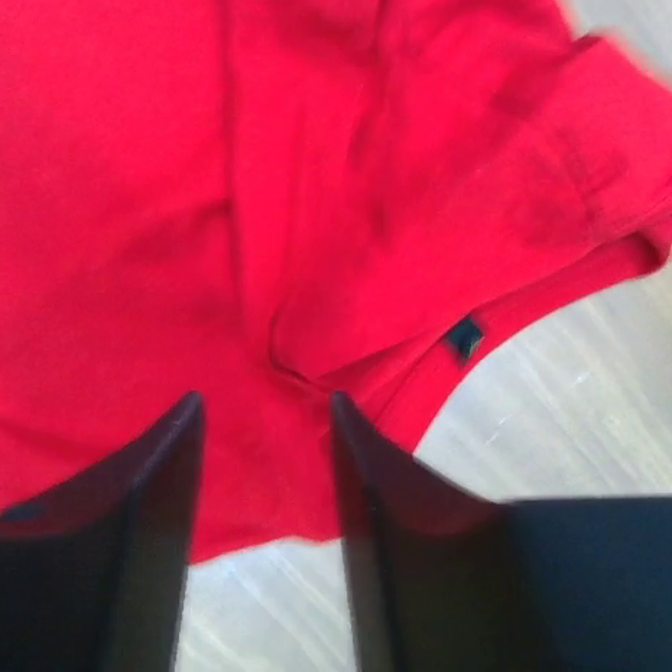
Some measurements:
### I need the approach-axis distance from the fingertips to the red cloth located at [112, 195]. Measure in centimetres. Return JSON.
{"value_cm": 10.0}

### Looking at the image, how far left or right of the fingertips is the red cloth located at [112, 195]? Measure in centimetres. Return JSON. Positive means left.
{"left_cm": 6.1}

